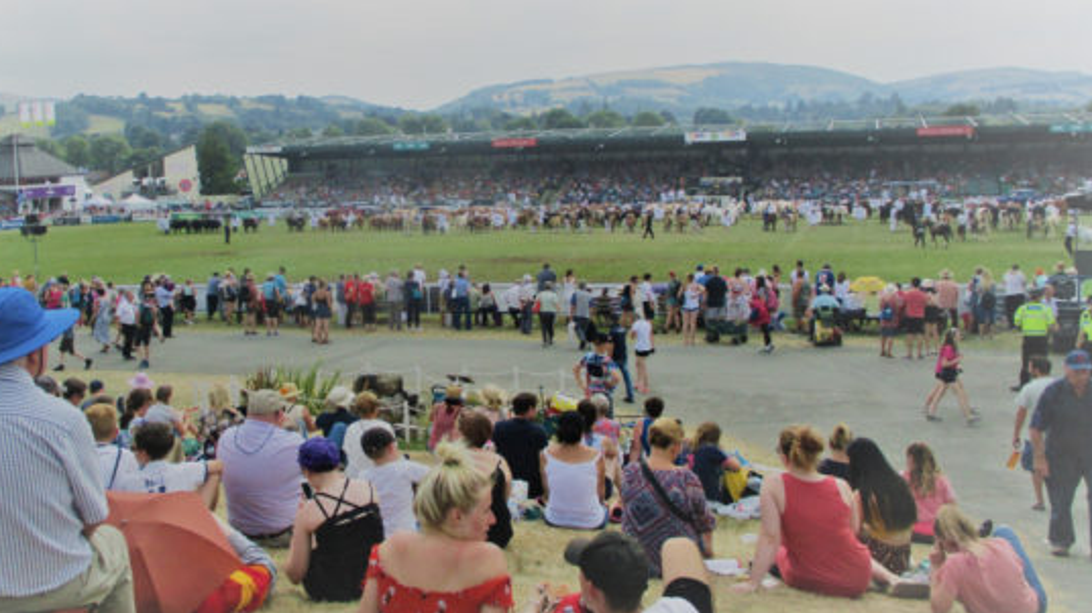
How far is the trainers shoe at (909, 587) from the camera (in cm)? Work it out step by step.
Edges: (890, 587), (930, 591)
True size parallel to the image plane ≈ 25.3 cm
Size in the image = sqrt((930 - 890)^2 + (591 - 587)^2) = 40 px
Focal length ≈ 1000 px
Distance = focal length * true size / size in the image = 1000 * 25.3 / 40 = 632.5 cm
